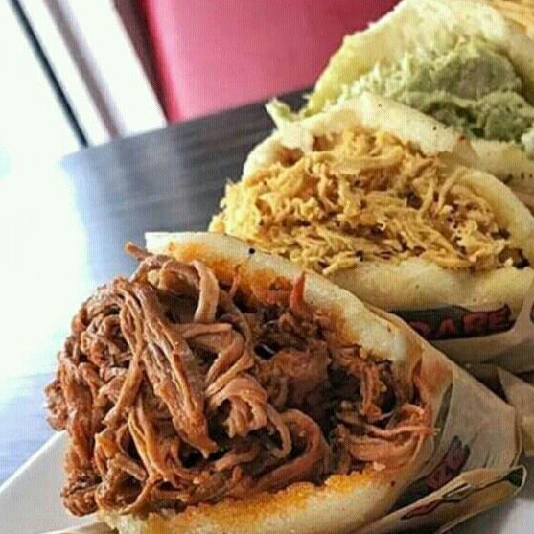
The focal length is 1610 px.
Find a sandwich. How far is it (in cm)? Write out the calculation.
Position in the image: (239, 404)
Opposite edges: (47, 388), (442, 419)
Span in pixels = sqrt((442 - 47)^2 + (419 - 388)^2) = 396 px
True span: about 9.8 cm
Distance = focal length * true span / span in pixels = 1610 * 9.8 / 396 = 39.8 cm
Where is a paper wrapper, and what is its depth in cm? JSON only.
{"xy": [441, 479], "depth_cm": 42.3}
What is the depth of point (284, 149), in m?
0.51
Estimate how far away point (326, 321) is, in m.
0.41
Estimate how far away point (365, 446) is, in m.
0.40
